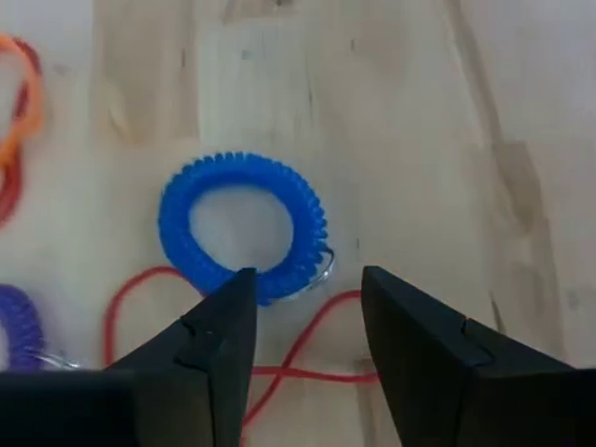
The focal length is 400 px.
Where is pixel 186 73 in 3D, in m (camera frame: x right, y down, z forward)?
(-0.042, -0.057, 0.151)

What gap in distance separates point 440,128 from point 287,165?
0.054 metres

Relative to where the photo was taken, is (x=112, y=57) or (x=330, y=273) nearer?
(x=330, y=273)

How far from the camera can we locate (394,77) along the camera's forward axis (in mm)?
146

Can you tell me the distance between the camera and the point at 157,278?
0.130m

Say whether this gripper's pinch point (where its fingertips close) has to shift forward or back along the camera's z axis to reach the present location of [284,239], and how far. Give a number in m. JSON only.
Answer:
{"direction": "forward", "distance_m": 0.021}

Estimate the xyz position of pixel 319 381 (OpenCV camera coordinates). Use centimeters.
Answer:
(0.6, 4.7, 11.9)

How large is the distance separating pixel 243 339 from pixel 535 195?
0.343ft

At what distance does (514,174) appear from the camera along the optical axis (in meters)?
0.134

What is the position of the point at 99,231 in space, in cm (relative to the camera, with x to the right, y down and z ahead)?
(-6.8, 0.3, 13.6)

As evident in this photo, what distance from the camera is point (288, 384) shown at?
12.0 cm

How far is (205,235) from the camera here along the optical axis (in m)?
0.133

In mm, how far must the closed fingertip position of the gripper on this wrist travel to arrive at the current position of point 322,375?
29

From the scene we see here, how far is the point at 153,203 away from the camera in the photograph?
0.138m

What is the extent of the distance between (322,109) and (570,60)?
0.289ft

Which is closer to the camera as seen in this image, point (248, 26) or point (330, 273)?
point (330, 273)

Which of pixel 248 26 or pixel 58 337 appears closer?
pixel 58 337

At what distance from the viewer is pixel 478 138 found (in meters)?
0.138

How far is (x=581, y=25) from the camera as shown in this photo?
0.147 meters

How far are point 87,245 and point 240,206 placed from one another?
5.4cm

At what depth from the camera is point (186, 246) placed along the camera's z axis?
0.126 metres

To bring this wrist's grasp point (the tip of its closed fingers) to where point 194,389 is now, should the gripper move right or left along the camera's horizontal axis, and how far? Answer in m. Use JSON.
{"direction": "left", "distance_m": 0.019}

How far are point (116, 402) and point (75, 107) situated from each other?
0.149 meters

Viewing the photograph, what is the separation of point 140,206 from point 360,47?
98 millimetres

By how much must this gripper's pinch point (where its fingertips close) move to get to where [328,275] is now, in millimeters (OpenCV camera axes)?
(4, -2, 18)
